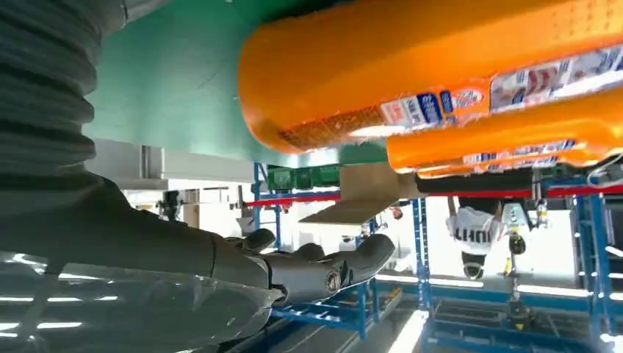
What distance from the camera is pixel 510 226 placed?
326.3 cm

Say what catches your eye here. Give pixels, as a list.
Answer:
- green bench [176, 81]
- orange bottle [411, 65]

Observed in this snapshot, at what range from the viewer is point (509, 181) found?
2.389 ft
